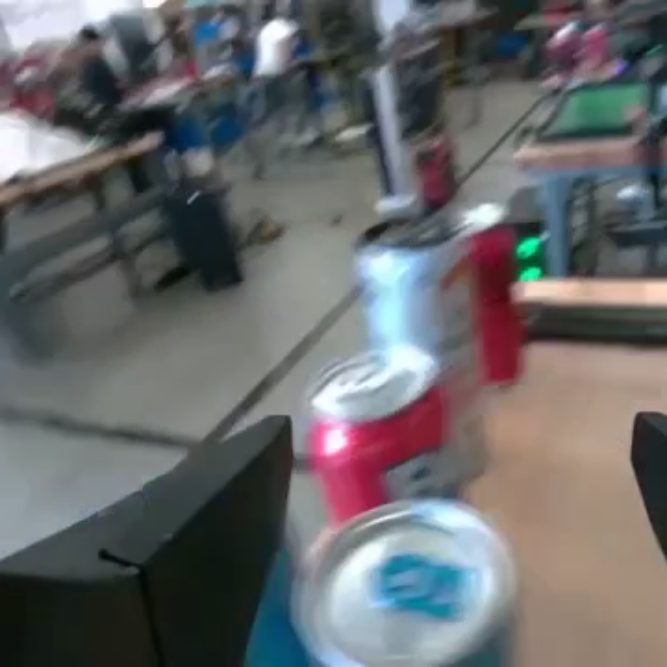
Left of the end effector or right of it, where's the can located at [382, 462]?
From the hand's current position, the can located at [382, 462] is to the left.
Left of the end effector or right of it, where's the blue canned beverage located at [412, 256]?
From the hand's current position, the blue canned beverage located at [412, 256] is to the left.
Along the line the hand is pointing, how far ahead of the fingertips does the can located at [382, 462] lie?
To be level with the can located at [382, 462], the gripper must still advance 11.1 cm.
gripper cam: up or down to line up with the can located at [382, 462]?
In the gripper's camera frame, the direction toward the can located at [382, 462] is down.
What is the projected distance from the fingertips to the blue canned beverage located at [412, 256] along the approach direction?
For the fingertips to be even with the blue canned beverage located at [412, 256], the arm must advance 19.8 cm.
